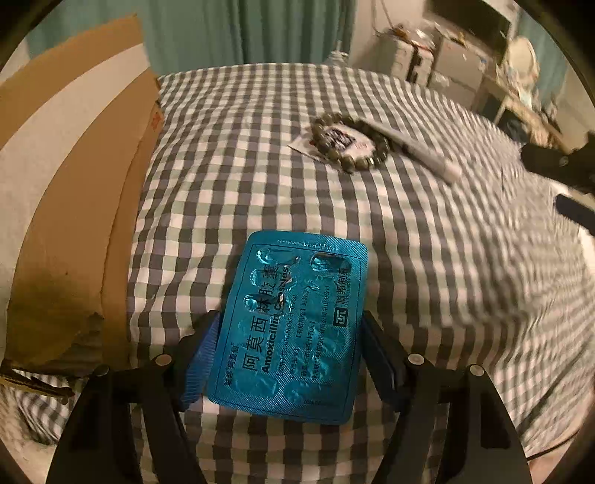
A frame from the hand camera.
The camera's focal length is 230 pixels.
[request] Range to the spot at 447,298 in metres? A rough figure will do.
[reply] Approx. 0.12 meters.
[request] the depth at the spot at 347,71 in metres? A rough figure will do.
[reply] Approx. 0.24 meters.
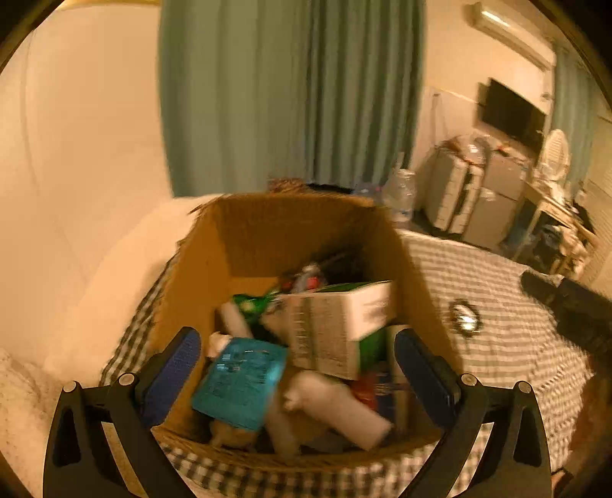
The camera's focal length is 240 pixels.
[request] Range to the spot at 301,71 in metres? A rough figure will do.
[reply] Approx. 1.32 meters.
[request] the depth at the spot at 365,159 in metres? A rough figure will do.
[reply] Approx. 1.79 meters.
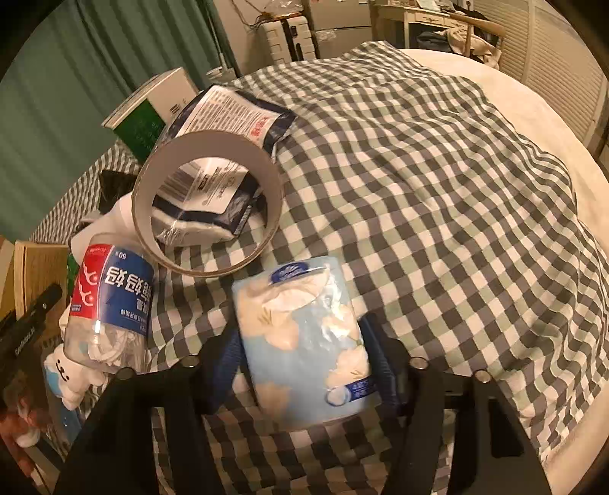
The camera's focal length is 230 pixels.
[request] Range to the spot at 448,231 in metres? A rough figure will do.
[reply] Approx. 0.12 meters.
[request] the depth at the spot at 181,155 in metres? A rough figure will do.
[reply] Approx. 0.11 meters.
